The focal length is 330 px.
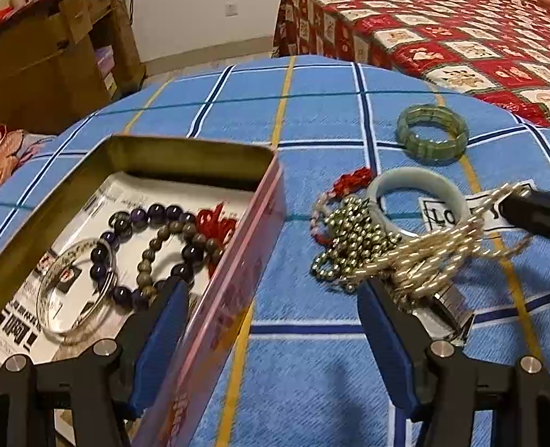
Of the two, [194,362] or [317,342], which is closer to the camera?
[194,362]

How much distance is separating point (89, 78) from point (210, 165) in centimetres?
119.6

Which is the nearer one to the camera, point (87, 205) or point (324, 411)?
point (324, 411)

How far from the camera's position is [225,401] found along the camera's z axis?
141 millimetres

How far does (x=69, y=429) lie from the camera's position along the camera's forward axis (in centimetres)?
12.3

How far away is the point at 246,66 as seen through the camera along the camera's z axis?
0.38m

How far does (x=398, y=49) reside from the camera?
1.521 feet

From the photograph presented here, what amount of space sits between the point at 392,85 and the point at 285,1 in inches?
44.49

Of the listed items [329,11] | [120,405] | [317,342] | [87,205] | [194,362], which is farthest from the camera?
[329,11]

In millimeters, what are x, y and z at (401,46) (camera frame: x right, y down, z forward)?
(215, -294, 462)

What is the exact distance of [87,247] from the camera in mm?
207

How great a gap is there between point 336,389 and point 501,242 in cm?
14.1

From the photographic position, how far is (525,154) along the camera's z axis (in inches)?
8.02

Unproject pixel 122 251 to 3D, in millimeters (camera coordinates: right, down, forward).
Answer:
(-104, 21, 208)

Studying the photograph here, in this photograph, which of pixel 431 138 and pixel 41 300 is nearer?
pixel 41 300

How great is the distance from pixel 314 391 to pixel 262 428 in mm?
30

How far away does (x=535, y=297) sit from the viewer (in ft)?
0.47

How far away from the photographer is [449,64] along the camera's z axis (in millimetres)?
394

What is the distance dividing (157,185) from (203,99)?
132mm

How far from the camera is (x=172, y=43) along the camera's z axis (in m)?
1.89

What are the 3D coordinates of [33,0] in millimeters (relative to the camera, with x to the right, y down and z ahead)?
(-768, -681, 630)

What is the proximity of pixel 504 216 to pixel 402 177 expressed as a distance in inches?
3.42

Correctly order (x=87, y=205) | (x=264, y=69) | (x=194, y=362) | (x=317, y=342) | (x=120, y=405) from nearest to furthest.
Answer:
(x=120, y=405) < (x=194, y=362) < (x=317, y=342) < (x=87, y=205) < (x=264, y=69)
